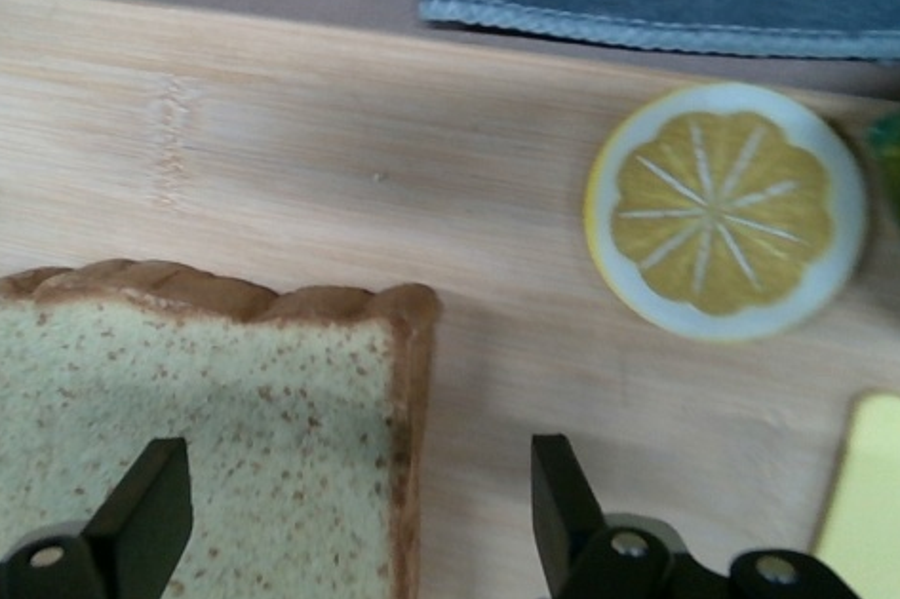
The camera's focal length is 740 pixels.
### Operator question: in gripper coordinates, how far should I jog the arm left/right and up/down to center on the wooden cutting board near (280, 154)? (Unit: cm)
Left: 2.2 cm, then up: 6.6 cm.

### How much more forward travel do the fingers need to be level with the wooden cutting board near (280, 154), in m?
~0.032 m.

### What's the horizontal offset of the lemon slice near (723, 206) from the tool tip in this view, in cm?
Right: 8.0 cm.

